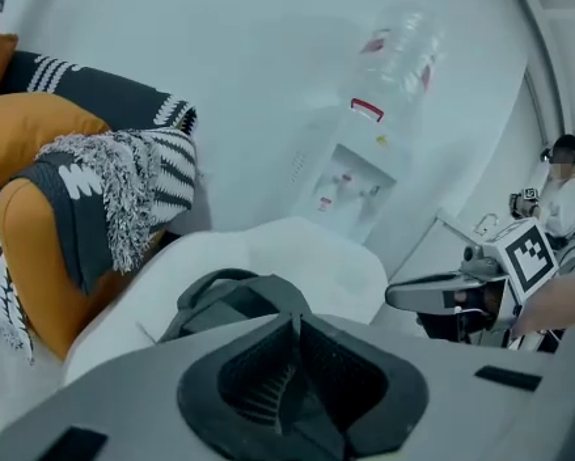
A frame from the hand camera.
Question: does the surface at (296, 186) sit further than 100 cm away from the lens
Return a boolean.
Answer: False

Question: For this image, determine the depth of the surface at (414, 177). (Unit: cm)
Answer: 94.7

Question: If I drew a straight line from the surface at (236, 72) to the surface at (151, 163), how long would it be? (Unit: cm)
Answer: 55.0

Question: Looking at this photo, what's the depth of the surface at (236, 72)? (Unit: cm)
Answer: 61.3

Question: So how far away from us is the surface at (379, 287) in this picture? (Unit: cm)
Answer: 57.7

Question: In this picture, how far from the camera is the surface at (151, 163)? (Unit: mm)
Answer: 328

